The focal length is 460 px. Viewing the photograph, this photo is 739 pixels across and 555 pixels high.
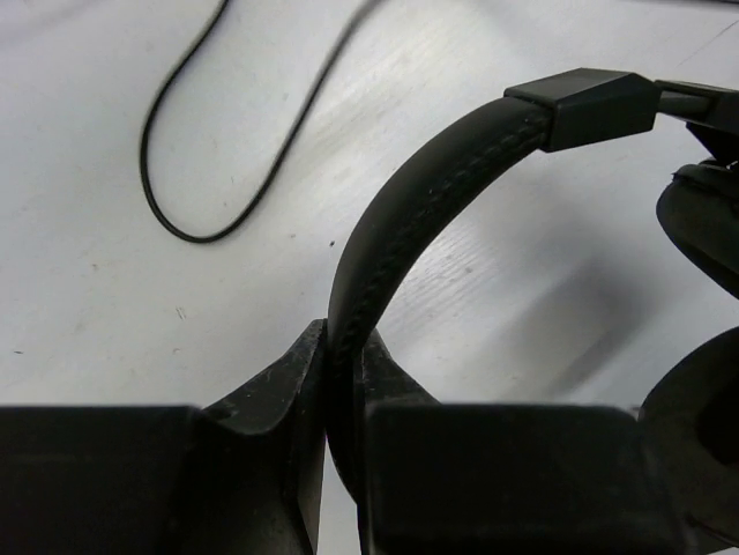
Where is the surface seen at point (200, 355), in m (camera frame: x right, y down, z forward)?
(-0.080, 0.037, 0.226)

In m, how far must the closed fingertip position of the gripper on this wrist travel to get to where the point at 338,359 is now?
0.039

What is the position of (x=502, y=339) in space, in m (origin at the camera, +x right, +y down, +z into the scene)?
(0.075, 0.030, 0.238)

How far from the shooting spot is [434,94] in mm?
213

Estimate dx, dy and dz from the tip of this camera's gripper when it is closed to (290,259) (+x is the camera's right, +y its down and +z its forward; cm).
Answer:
(-2.9, -2.8, 7.2)

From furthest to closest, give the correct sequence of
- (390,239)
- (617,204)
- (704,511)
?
(617,204)
(704,511)
(390,239)

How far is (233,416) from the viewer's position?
0.072m

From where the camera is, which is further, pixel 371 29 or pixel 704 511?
pixel 371 29

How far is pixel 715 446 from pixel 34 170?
29.8 centimetres

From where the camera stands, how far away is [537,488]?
3.1 centimetres

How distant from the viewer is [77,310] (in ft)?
0.711

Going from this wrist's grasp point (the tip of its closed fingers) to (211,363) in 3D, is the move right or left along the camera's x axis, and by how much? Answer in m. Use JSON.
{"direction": "left", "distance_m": 0.069}

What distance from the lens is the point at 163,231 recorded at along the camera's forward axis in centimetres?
21.4

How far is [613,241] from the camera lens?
0.767ft

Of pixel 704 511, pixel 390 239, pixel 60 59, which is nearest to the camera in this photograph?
pixel 390 239

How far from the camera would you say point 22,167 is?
203mm

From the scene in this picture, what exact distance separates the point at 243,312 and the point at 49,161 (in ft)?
0.363

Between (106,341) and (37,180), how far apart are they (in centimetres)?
8.0

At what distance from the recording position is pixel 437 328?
0.234m

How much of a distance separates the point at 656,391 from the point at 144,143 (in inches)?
9.45

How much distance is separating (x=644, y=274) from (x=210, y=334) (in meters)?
0.228

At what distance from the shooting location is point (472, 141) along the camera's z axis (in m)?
0.097

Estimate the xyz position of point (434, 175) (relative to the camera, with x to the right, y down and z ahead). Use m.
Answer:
(0.016, -0.023, 0.099)

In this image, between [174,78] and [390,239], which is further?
[174,78]

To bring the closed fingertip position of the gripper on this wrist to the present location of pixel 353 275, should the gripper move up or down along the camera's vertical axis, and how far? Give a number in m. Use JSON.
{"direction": "up", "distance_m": 0.018}

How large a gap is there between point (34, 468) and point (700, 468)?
198 millimetres

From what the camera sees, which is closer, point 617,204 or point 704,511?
point 704,511
